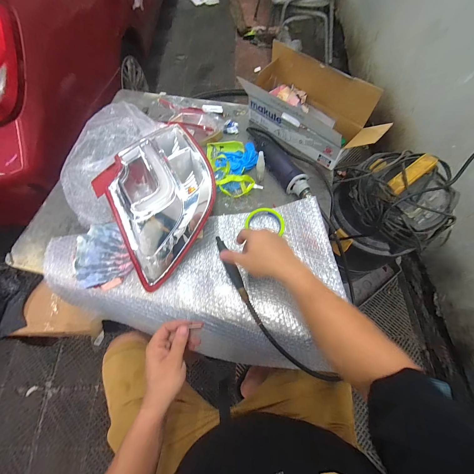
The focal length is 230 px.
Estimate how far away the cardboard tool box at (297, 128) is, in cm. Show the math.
Opposite edges: (259, 72), (376, 142)
Real size ~ 37.1 cm
Size in pixels = sqrt((376 - 259)**2 + (142 - 72)**2) = 136 px
Distance from the camera = focal length * real size / size in pixels = 230 * 37.1 / 136 = 62.7 cm
